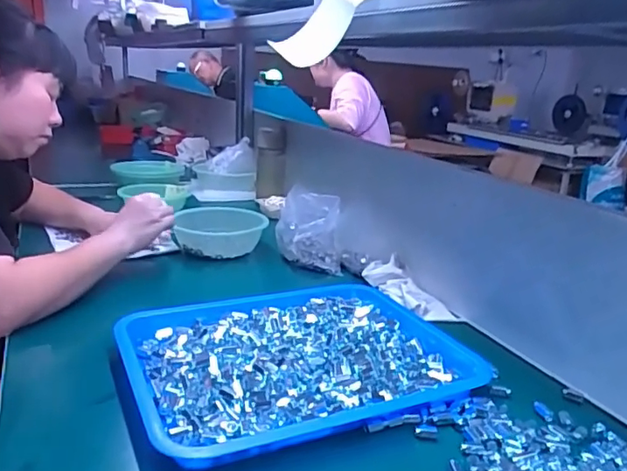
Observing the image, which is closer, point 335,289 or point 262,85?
point 335,289

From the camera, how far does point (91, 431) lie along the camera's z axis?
83.1 centimetres

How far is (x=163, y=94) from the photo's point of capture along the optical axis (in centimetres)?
246.8

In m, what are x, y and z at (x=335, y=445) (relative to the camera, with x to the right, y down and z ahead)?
(0.022, 0.208, 0.552)

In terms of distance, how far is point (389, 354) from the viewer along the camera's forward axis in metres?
0.679

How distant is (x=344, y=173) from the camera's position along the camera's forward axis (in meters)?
1.249

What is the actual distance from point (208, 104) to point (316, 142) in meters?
0.842

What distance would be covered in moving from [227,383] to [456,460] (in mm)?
240

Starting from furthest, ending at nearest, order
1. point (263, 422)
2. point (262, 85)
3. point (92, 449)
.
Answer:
point (262, 85)
point (92, 449)
point (263, 422)

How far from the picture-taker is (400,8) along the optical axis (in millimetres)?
695

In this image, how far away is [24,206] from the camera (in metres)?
1.130

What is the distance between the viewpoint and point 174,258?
104.1cm

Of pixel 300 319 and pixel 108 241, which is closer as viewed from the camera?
pixel 300 319

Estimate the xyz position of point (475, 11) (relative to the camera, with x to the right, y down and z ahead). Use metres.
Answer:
(0.176, -0.243, 0.601)

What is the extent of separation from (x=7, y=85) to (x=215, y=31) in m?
0.697

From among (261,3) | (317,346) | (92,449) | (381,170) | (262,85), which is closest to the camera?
(317,346)

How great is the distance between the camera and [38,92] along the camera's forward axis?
909 mm

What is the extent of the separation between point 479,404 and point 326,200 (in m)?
0.528

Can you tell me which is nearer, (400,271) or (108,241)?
(108,241)

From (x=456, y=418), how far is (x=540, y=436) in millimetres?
83

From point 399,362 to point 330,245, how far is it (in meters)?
0.371

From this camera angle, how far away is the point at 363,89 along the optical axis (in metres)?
2.270

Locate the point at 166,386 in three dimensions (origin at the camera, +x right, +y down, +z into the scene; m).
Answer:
(-0.155, 0.159, 0.584)
